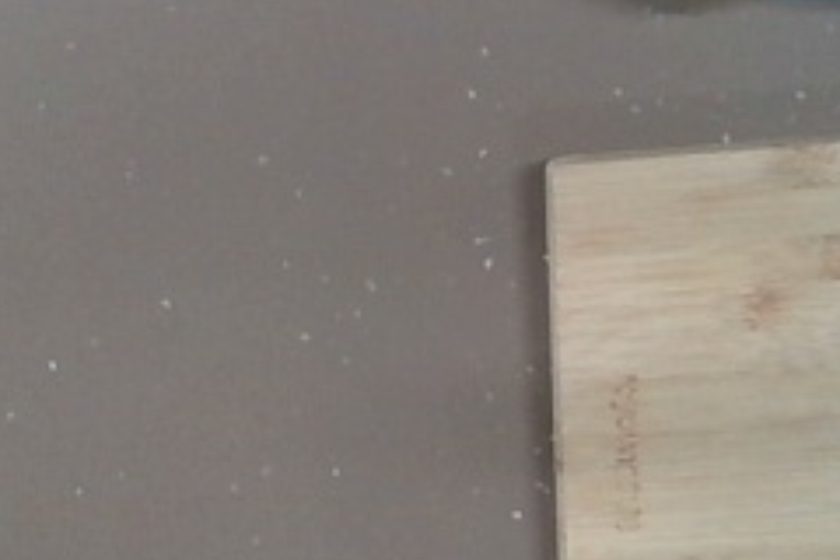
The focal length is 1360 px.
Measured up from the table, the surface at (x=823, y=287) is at 1.5 cm.
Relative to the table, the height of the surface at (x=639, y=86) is 0.0 cm.
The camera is 53.0 cm above the table.
